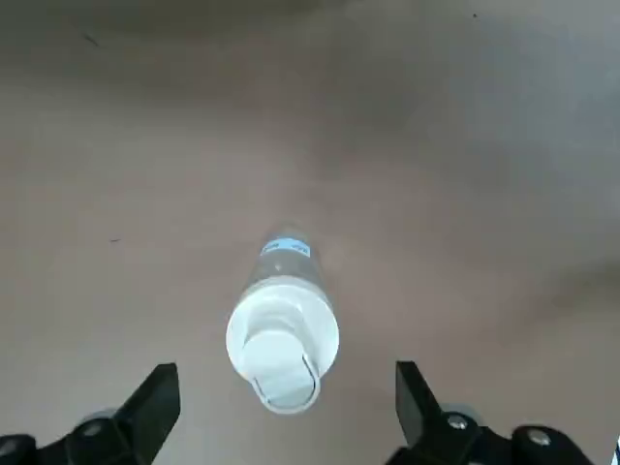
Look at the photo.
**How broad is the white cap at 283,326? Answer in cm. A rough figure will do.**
6 centimeters.

